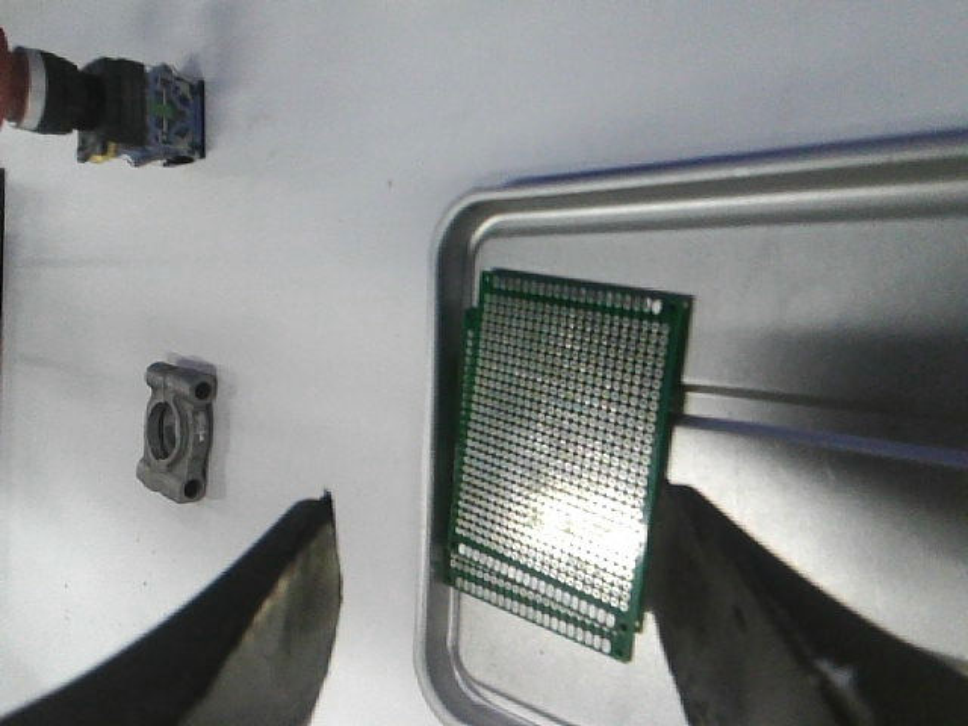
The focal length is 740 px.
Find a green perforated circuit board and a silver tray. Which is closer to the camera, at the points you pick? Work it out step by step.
Green perforated circuit board: at (572, 363), depth ~ 18.8 cm
Silver tray: at (822, 257), depth ~ 15.0 cm
Comparison: 15.0 < 18.8
Closer to the camera: silver tray
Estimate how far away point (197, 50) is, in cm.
30.9
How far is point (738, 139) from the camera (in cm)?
16.2
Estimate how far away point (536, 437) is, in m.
0.20
